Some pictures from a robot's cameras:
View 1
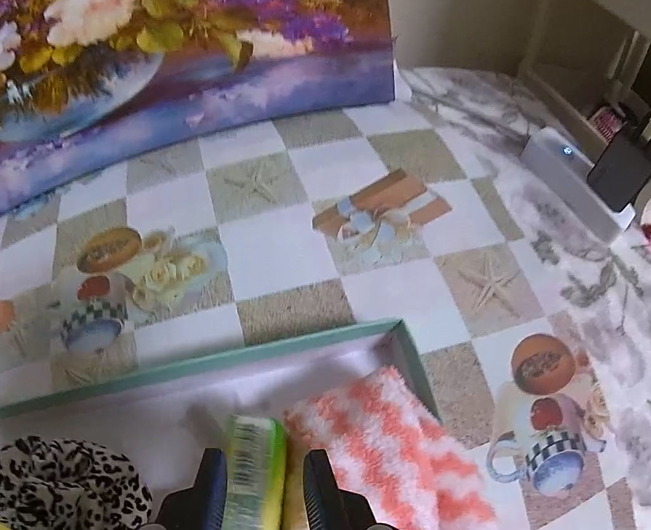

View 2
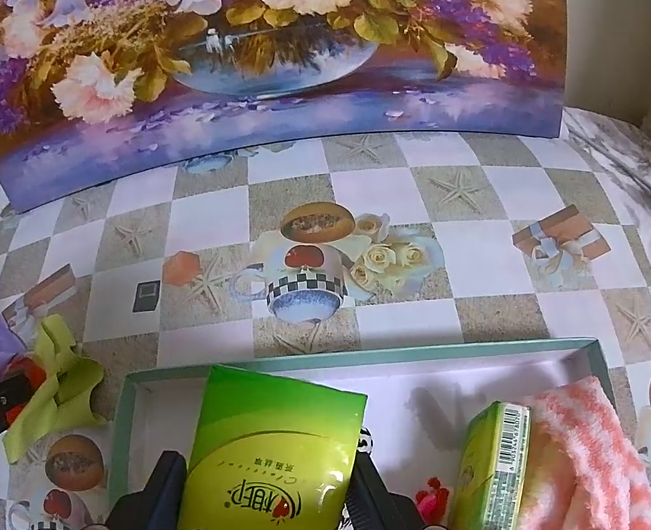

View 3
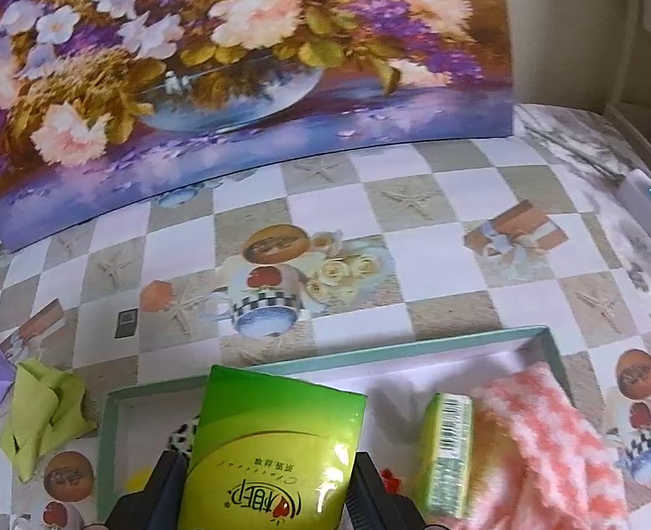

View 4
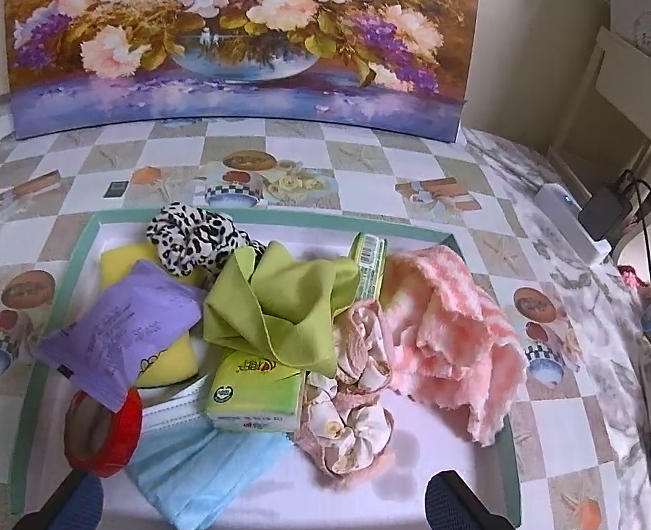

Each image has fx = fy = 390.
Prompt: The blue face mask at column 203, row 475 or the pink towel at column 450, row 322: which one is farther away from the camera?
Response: The pink towel

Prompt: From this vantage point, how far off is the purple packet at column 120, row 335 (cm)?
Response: 16.6 cm

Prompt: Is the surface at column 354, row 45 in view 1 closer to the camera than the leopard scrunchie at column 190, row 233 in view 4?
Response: No

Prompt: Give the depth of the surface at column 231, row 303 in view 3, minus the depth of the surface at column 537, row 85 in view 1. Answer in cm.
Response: -14.8 cm

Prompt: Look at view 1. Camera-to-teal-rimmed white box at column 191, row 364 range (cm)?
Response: 18.2 cm

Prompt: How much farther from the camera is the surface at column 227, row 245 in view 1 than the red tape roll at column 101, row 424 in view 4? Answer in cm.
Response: 9.3 cm

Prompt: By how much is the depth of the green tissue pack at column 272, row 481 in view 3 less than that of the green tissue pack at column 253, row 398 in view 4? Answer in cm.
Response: 8.8 cm

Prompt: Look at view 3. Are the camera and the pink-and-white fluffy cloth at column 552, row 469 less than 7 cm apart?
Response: No

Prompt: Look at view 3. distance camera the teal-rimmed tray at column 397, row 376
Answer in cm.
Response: 23.6 cm

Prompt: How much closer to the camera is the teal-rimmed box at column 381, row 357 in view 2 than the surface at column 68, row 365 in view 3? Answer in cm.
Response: 5.7 cm

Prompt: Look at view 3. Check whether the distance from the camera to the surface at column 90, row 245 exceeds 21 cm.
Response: Yes

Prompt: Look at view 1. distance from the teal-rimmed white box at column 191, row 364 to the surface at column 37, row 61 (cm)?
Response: 28.5 cm

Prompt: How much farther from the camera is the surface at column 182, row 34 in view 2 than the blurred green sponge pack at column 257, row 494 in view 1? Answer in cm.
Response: 14.1 cm

